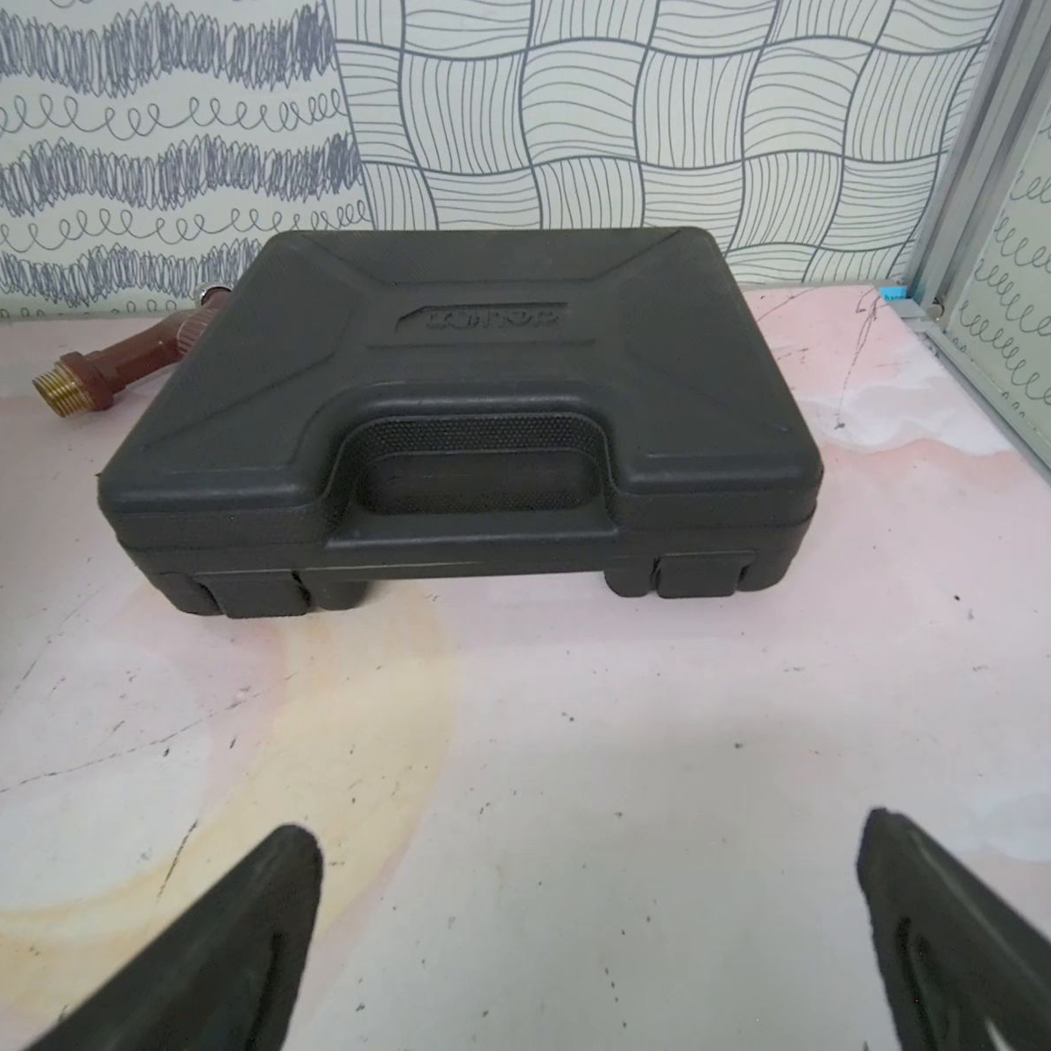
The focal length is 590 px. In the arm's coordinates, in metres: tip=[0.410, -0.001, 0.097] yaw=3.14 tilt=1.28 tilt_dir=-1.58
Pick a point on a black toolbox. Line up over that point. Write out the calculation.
Black toolbox: at (463, 392)
Where the gripper would land: (581, 975)
Offset right in the image ≈ -0.044 m
Offset up in the image ≈ 0.146 m
Image right, in the arm's axes = (cos(yaw), sin(yaw)) = (cos(3.14), sin(3.14)) = (-1.000, 0.002)
Image up, in the arm's axes = (-sin(yaw), cos(yaw)) = (-0.002, -1.000)
Move = offset right * image right + offset up * image up = -0.044 * (-1.000, 0.002) + 0.146 * (-0.002, -1.000) = (0.044, -0.146) m
Goal = tip + move = (0.410, -0.001) + (0.044, -0.146) = (0.454, -0.147) m
Distance to move = sqrt(0.044^2 + (-0.146)^2) = 0.152 m
Lined up to begin with (within 0.02 m)? 0.152 >= 0.02, so no
